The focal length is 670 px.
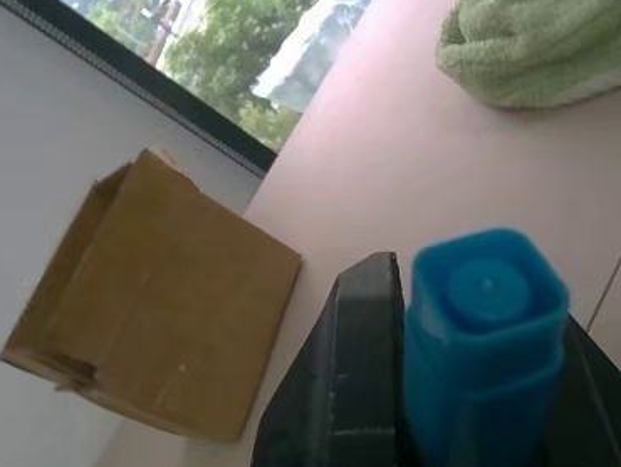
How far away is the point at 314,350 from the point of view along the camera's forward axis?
2.80 inches

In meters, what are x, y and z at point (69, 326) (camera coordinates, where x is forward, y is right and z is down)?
(0.383, -0.134, 0.052)

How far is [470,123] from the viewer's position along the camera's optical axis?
0.363m

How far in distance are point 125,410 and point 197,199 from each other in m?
0.136

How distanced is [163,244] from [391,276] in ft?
1.150

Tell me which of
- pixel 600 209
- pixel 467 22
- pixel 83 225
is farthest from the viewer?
pixel 83 225

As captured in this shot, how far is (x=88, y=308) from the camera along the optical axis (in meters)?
0.389

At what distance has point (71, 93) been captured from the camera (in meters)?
0.830

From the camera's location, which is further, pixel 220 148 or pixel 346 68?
pixel 220 148

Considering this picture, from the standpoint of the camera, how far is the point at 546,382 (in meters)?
0.056

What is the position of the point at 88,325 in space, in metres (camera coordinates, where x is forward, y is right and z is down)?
(0.389, -0.126, 0.052)

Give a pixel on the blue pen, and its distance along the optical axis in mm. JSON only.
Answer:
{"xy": [482, 338], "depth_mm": 56}

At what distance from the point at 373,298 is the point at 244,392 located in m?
0.371

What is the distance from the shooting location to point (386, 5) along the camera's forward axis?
2.114 feet

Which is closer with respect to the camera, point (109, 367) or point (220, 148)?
point (109, 367)

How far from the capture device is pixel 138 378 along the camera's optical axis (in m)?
0.399

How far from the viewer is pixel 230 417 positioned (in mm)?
424

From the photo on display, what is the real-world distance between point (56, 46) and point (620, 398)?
87.2cm
